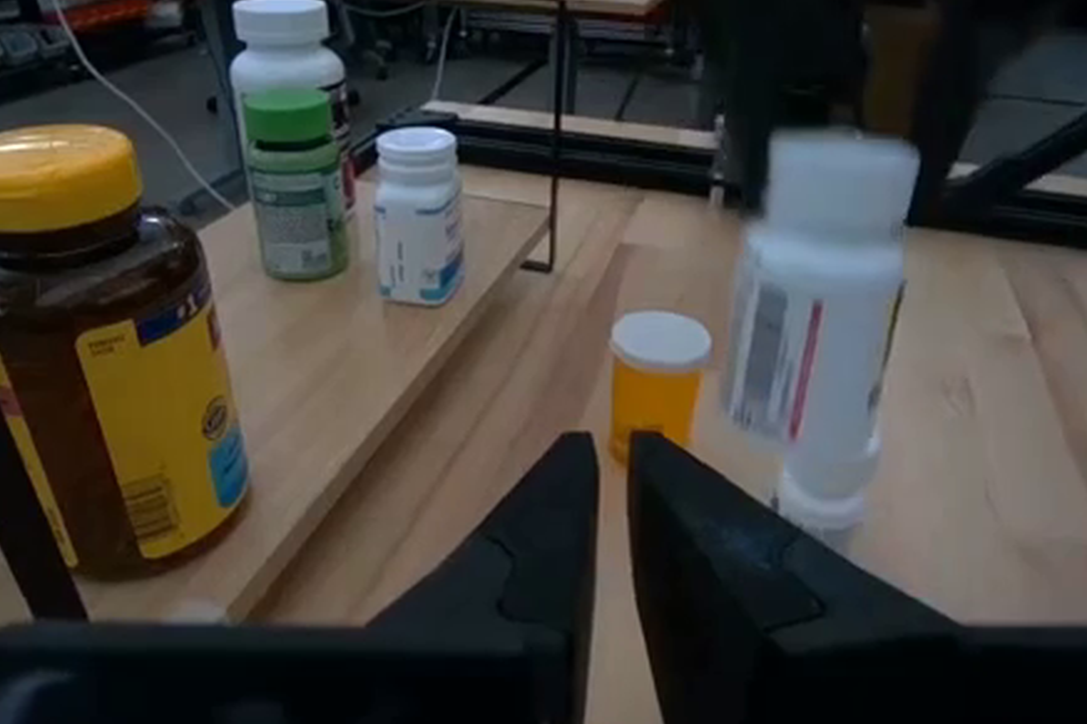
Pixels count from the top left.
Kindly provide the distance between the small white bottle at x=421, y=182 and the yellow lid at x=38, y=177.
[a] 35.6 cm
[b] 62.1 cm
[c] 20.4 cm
[c] 20.4 cm
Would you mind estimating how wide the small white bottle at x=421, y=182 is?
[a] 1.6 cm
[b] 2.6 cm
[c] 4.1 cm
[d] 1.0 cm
[c] 4.1 cm
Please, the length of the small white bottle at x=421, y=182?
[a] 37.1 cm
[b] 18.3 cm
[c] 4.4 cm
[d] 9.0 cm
[d] 9.0 cm
